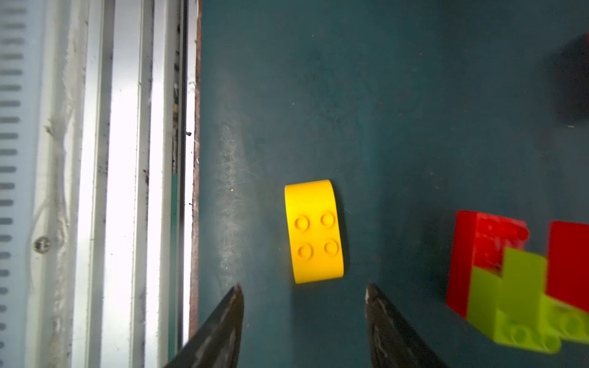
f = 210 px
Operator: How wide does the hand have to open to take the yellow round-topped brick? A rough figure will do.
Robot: Around 3 cm.
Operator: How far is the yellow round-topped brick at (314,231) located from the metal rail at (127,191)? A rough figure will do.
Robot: Around 14 cm.
